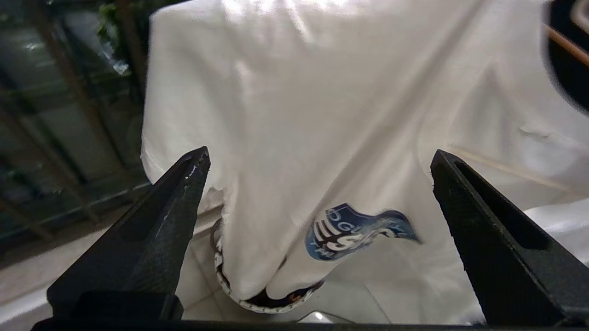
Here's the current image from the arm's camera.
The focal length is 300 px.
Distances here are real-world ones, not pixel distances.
d(the spot at 41,244, the spot at 28,314):
25.5 cm
the spot at 42,286 → the spot at 35,243 length:
11.8 cm
the spot at 28,314 observed depth:
88.2 cm
est. distance the spot at 205,286 to the spot at 38,244:
51.3 cm
closer to camera (the spot at 41,244 vs the spot at 192,294):
The spot at 41,244
the spot at 205,286/the spot at 38,244 farther from lens:
The spot at 205,286
